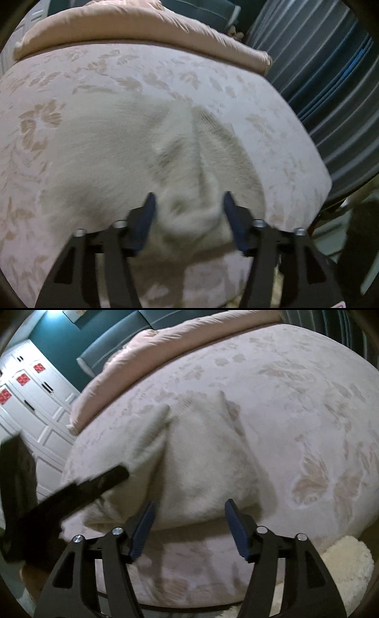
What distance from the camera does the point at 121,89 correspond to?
0.275 meters

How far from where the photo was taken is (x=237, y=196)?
22.4 cm

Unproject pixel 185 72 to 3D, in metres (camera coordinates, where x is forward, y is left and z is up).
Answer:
(0.443, 0.015, 0.298)

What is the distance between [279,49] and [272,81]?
433mm

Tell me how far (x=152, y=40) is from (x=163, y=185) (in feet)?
2.357

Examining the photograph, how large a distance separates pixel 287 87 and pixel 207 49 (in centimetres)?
100.5

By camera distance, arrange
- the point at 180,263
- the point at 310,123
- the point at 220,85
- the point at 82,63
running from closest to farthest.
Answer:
1. the point at 180,263
2. the point at 82,63
3. the point at 220,85
4. the point at 310,123

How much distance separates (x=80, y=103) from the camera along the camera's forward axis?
22.3 cm

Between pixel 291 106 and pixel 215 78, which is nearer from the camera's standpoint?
pixel 215 78

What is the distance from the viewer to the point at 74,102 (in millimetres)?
218

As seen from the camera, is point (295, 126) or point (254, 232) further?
point (295, 126)

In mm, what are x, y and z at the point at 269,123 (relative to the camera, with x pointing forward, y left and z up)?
(479, -294, 134)

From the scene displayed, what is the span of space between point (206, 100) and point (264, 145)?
0.685 feet

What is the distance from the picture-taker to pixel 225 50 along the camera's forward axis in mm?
678

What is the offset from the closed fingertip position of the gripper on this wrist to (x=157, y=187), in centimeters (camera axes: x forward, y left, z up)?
(6.4, 4.5, -0.4)

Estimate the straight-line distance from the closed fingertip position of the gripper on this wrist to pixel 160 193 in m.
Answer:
0.071

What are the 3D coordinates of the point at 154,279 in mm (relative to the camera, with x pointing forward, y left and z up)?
(136, 45, -153)

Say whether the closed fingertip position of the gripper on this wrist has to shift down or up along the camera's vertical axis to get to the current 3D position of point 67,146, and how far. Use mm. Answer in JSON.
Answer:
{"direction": "up", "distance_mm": 56}

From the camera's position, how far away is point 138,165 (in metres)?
0.204

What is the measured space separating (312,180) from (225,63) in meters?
0.753

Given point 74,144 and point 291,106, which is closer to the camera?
point 74,144

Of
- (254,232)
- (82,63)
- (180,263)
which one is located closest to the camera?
(254,232)

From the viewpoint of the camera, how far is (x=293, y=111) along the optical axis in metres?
1.114

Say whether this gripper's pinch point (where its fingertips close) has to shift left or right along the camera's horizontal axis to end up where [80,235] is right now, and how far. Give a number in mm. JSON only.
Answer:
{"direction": "left", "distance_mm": 61}

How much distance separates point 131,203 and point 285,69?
1713mm

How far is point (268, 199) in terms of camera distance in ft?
0.922

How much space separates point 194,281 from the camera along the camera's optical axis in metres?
0.150
